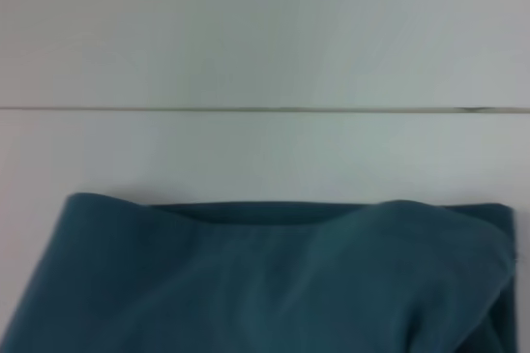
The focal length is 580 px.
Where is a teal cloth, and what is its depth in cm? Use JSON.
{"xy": [394, 276], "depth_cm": 26.0}
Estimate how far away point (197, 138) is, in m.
0.374
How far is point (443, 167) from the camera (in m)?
0.306
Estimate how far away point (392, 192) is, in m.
0.307
